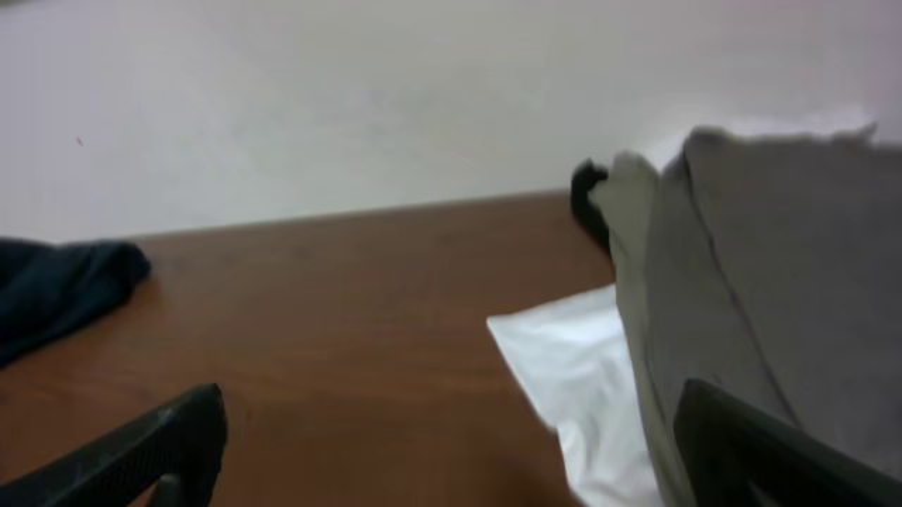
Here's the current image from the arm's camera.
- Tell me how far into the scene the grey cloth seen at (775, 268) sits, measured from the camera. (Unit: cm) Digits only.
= 34.5
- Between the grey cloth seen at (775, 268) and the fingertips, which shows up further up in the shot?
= the grey cloth seen at (775, 268)
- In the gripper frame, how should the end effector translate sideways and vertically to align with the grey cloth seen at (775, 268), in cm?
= right 24.9, down 8.4
